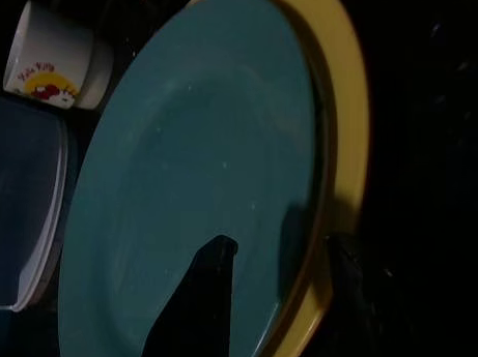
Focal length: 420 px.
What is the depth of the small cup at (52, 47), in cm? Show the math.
Actual size ≈ 7.3 cm
Opposite edges: (37, 98), (61, 19)
Apparent size = √((61 − 37)² + (98 − 19)²) = 83 px
Distance from the camera = focal length × actual size / apparent size = 420 × 7.3 / 83 = 36.9 cm
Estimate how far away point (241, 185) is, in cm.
17.1
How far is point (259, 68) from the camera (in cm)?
16.4
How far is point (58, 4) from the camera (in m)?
0.455
